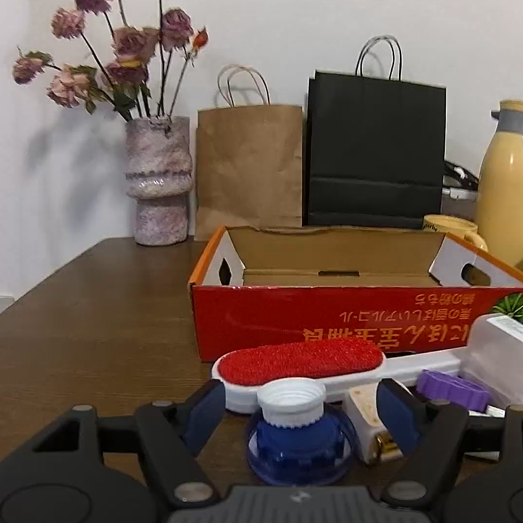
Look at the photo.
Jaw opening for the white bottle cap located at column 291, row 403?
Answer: Around 0.039 m
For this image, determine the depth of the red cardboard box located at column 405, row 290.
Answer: Around 0.289 m
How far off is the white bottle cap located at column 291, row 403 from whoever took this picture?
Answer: Around 0.208 m
